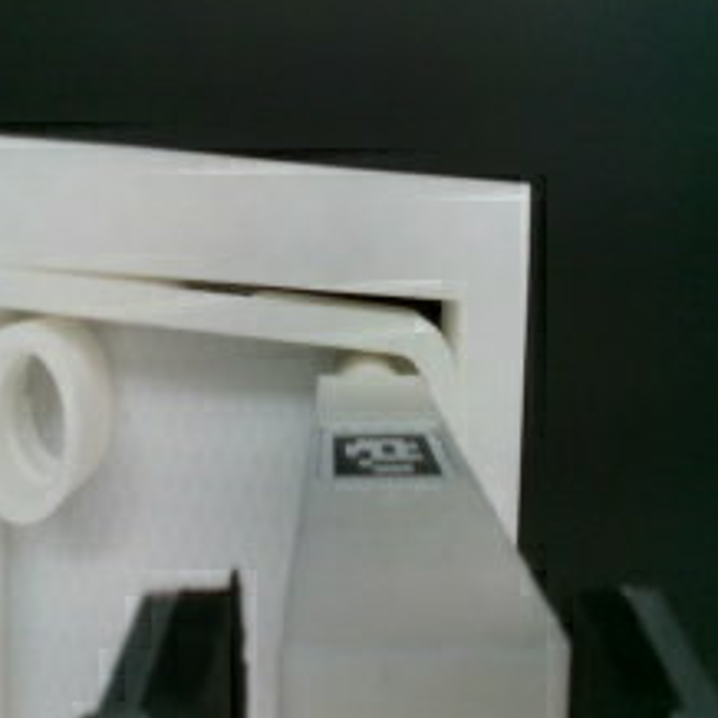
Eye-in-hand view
What's the distance to the surface at column 653, row 413 from the camera position? Answer in a sentence.
The range from the camera to the surface at column 653, row 413 is 186 millimeters.
Estimate depth: the surface at column 456, row 587. Answer in a sentence.
The scene depth at the surface at column 456, row 587 is 69 millimeters.
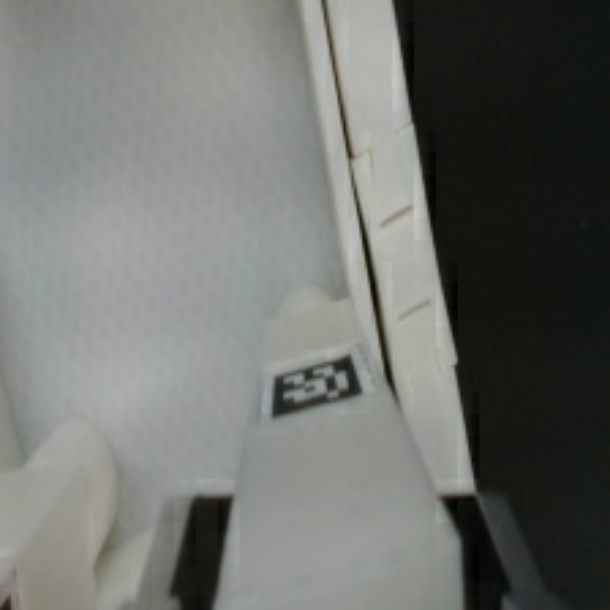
What's the distance to the surface at column 595, row 140 from the camera position? Answer in a sentence.
The range from the camera to the surface at column 595, row 140 is 171 millimeters.
Estimate depth: the surface at column 99, row 132. Answer in a sentence.
The scene depth at the surface at column 99, row 132 is 155 millimeters.
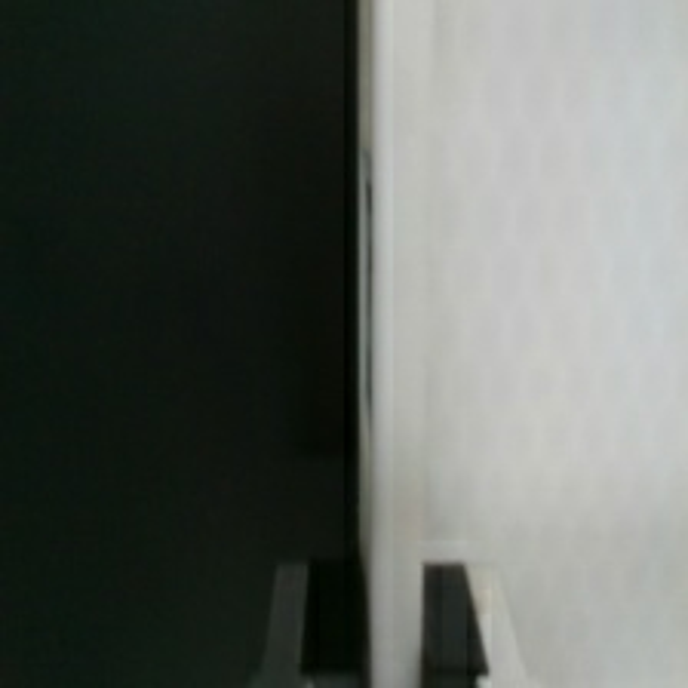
What's the distance to the surface at column 637, row 330 from the camera position? Answer in a sentence.
The range from the camera to the surface at column 637, row 330 is 105 millimeters.
Estimate depth: the surface at column 615, row 499. Answer in a sentence.
The scene depth at the surface at column 615, row 499 is 109 millimeters.
